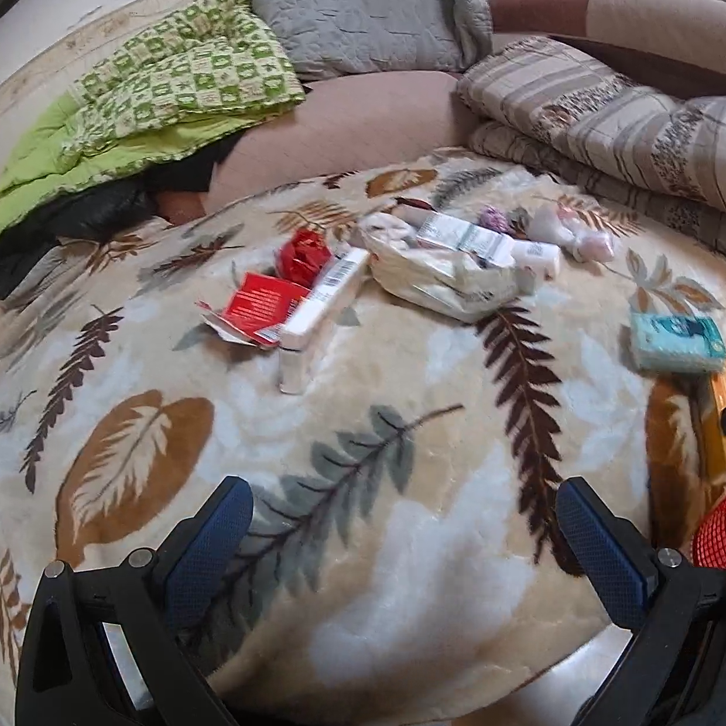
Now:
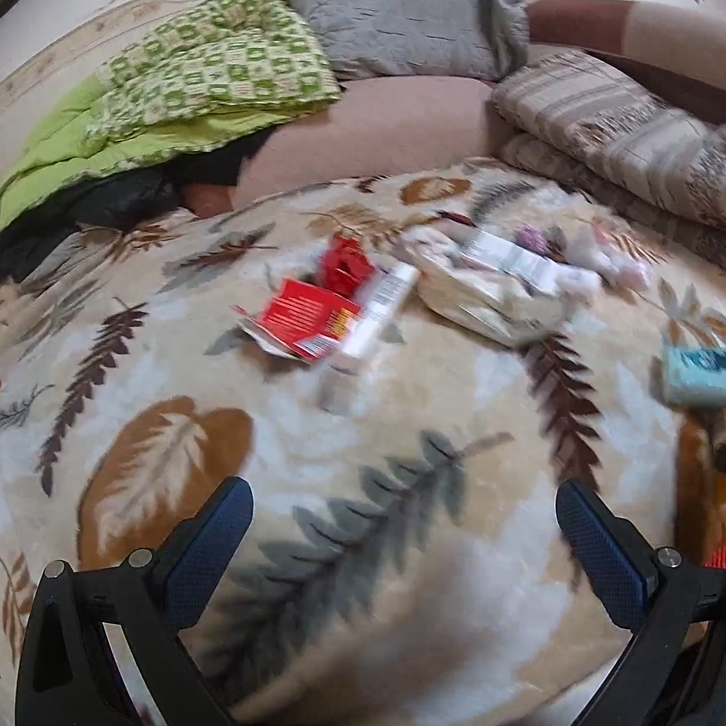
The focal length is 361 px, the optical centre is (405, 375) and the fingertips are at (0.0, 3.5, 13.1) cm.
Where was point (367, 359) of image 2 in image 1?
[322, 343]
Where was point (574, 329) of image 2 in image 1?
[536, 303]
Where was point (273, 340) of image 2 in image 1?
[233, 331]
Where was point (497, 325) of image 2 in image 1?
[451, 301]
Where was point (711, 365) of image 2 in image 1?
[684, 331]
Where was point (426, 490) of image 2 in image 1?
[374, 462]
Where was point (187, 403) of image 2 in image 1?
[156, 396]
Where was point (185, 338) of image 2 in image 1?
[156, 337]
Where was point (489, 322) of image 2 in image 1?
[443, 299]
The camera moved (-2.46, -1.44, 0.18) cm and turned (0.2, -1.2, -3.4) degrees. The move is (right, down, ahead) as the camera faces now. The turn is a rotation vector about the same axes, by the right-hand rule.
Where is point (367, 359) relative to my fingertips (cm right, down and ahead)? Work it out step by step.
In image 1: (322, 343)
Lens distortion: small
Corrected for the turn = (322, 343) rotated by (-0.2, 1.2, 3.4) degrees = (332, 340)
Parallax in x = 332 - 367 = -35 px
Pixels from centre = 332 - 405 = -73 px
Depth = (focal length * move right - pixels from centre * move ahead) / parallax = (361 * (-2.46) - (-73) * 0.18) / (-35) = (-888.06 - (-13.14)) / (-35) = -874.92 / (-35) = 25.0 cm
Right of the camera = (x - centre x) * depth / focal length = (367 - 405) * 25.0 / 361 = -2.6 cm
Down from the camera = (y - centre y) * depth / focal length = (359 - 375) * 25.0 / 361 = -1.1 cm
From the fingertips = (right, down, depth) - fingertips = (-2.6, -1.1, 25.0) - (0.0, 3.5, 13.1) = (-2.6, -4.6, 11.9) cm
Between the fingers? no
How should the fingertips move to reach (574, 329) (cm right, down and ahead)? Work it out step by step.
In image 1: (536, 303)
Lens distortion: too large to triangulate
Depth ≈ 27.6 cm
Right of the camera ≈ 14.1 cm
Down from the camera ≈ -3.8 cm
From the fingertips = (right, down, depth) - fingertips = (14.1, -3.8, 27.6) - (0.0, 3.5, 13.1) = (14.1, -7.3, 14.5) cm
Between the fingers? no
